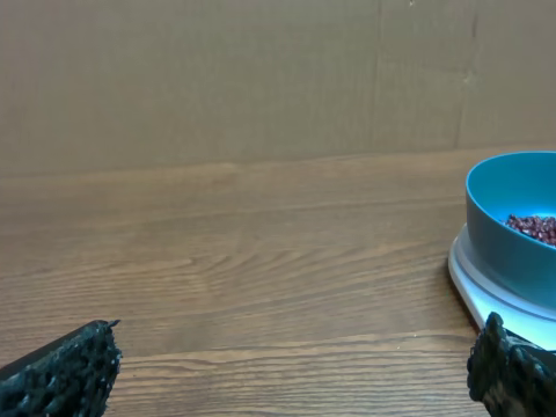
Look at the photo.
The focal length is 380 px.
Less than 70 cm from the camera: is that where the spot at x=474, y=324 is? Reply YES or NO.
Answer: YES
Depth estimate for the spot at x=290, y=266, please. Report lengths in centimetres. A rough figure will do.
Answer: 38 cm
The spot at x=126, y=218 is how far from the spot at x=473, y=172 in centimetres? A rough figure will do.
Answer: 40 cm
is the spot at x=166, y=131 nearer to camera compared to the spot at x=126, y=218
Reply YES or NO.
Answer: NO
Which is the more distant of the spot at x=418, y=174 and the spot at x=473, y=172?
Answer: The spot at x=418, y=174
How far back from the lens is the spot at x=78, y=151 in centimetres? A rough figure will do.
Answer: 61 cm
